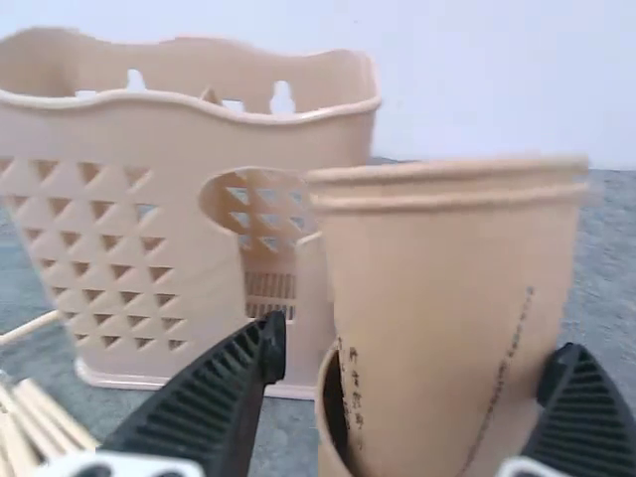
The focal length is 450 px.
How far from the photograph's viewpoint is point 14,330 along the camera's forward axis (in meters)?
0.25

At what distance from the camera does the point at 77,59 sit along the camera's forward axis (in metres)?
0.20

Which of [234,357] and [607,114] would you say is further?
[607,114]

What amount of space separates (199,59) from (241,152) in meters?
0.08

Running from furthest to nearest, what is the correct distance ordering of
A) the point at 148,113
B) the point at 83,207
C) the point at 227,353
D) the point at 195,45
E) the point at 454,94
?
the point at 454,94
the point at 195,45
the point at 83,207
the point at 148,113
the point at 227,353

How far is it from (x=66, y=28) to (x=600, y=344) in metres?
0.32

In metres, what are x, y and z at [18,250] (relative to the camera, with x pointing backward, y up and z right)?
(-0.294, -0.008, -0.203)

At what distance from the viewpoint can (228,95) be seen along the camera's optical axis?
20.9 cm

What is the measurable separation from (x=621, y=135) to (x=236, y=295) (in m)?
0.46

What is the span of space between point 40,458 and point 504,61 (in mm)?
446

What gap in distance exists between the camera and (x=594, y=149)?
0.47m

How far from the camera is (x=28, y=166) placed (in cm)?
15.2

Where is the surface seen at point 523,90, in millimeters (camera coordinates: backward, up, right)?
(-432, 142, 187)

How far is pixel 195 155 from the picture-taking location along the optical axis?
0.15m

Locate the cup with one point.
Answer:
(447, 299)

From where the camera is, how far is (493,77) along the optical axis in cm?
42.3

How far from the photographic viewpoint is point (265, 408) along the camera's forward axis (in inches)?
8.83
